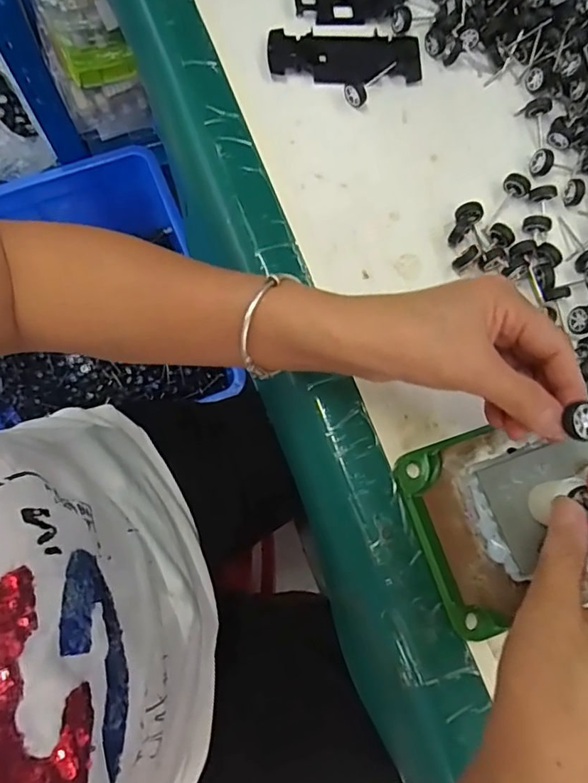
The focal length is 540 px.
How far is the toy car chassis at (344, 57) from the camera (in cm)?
44.3
